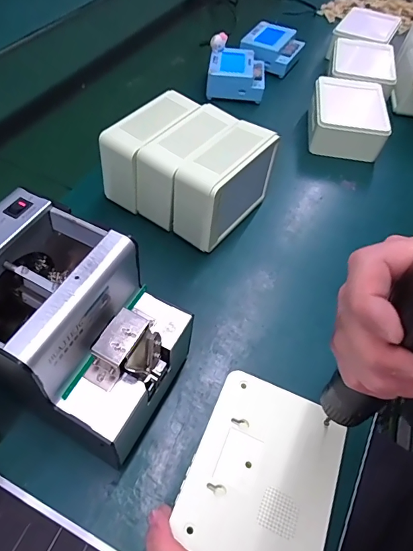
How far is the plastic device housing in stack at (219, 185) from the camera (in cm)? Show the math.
Edges: (173, 231), (274, 132)
Actual span ≈ 17.5 cm
Span in pixels = sqrt((274 - 173)^2 + (231 - 132)^2) = 141 px
Focal length ≈ 400 px
Distance = focal length * actual span / span in pixels = 400 * 17.5 / 141 = 49.6 cm
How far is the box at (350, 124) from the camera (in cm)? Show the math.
Edges: (348, 79), (348, 160)
Actual span ≈ 12.7 cm
Span in pixels = 160 - 79 = 81 px
Distance = focal length * actual span / span in pixels = 400 * 12.7 / 81 = 62.7 cm
